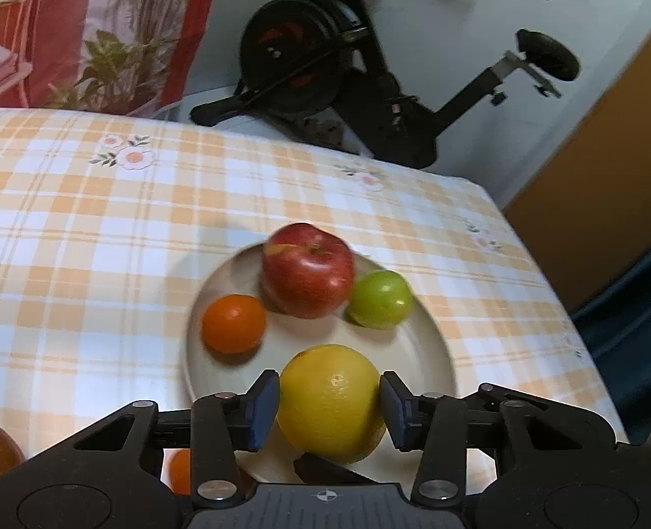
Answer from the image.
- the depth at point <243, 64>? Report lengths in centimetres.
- Estimated at 128.2 centimetres.
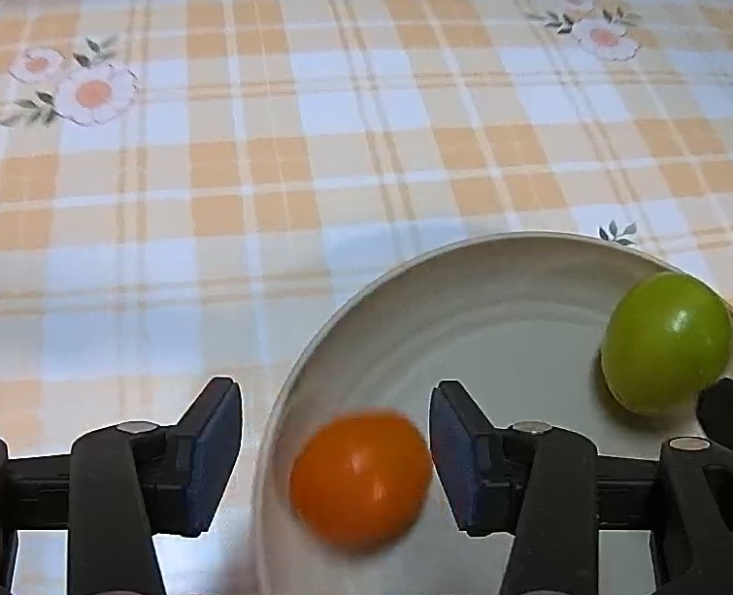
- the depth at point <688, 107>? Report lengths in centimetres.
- Estimated at 34.1 centimetres.
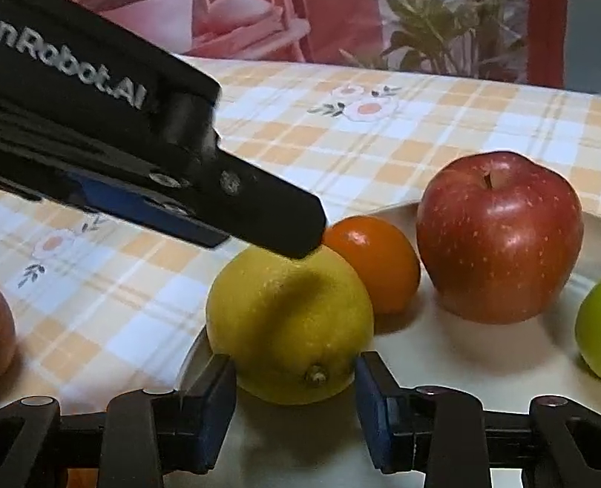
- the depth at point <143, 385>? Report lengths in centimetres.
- Estimated at 21.9 centimetres.
